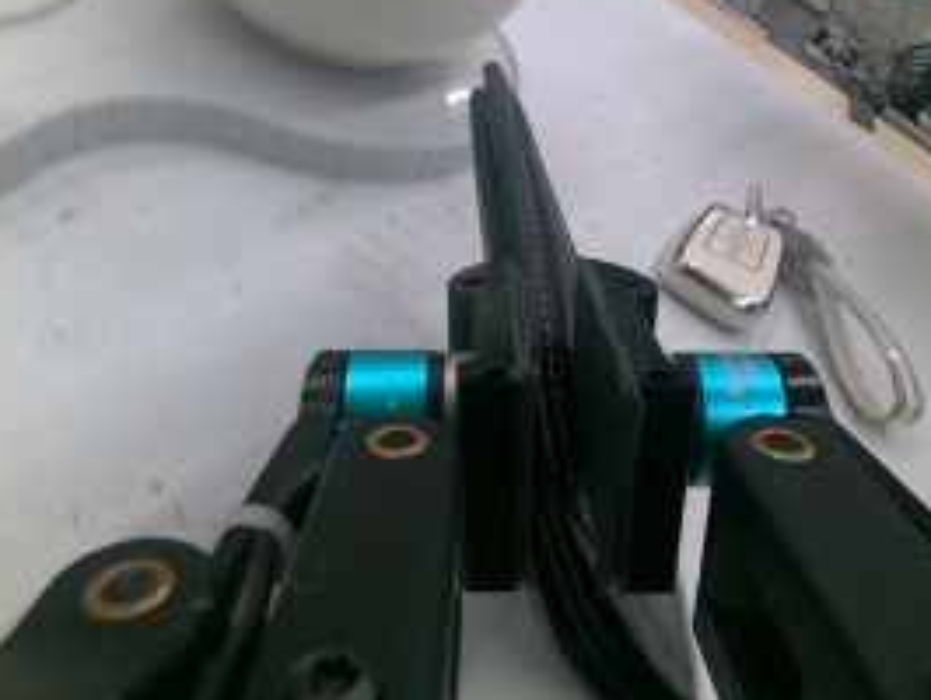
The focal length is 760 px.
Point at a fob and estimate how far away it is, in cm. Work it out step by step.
Position in the image: (722, 253)
Opposite edges: (693, 219), (770, 296)
Apparent span = √((770 - 693)² + (296 - 219)²) = 109 px
Physical span ≈ 4.2 cm
Distance = focal length × physical span / apparent span = 760 × 4.2 / 109 = 29.3 cm
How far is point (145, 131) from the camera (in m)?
0.231
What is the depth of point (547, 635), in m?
0.179
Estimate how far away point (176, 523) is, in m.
0.163
